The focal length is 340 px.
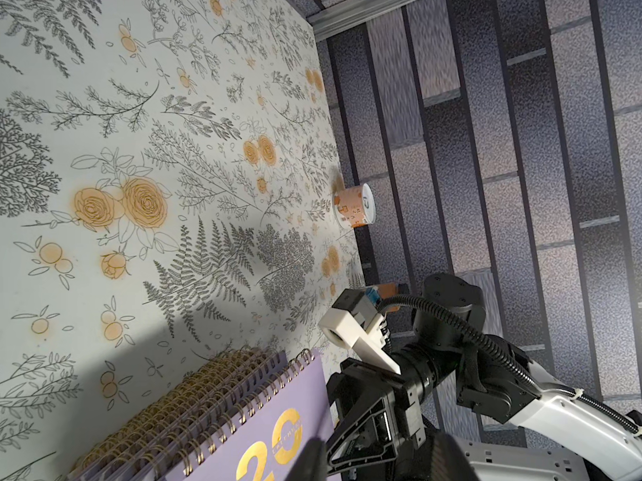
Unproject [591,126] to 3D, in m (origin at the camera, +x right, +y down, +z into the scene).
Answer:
(0.523, -0.208, 0.600)

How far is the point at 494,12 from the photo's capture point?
0.657 metres

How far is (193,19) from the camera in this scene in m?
0.409

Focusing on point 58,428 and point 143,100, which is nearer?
point 58,428

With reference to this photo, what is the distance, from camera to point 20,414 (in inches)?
8.52

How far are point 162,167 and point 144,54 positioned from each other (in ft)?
0.313

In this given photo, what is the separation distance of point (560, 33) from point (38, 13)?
0.766 m

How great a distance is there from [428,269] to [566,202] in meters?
0.309

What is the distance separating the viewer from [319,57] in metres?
0.821

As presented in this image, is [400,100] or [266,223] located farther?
[400,100]

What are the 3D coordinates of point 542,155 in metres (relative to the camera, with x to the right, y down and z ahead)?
(0.448, -0.161, 0.641)

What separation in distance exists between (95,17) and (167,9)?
3.66 inches

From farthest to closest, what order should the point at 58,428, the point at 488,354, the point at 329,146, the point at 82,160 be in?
the point at 329,146
the point at 488,354
the point at 82,160
the point at 58,428

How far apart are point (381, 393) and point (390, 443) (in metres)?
0.044

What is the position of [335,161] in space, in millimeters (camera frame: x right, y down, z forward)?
(37, -151, 726)

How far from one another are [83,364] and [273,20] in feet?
1.733

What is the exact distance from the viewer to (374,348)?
323 mm

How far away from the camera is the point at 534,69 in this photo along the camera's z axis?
635mm

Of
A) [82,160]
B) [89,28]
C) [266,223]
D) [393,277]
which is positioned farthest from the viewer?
[393,277]

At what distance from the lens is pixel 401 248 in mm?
783

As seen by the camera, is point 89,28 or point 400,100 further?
point 400,100

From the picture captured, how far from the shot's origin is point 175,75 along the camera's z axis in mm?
369

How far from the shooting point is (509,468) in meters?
0.424
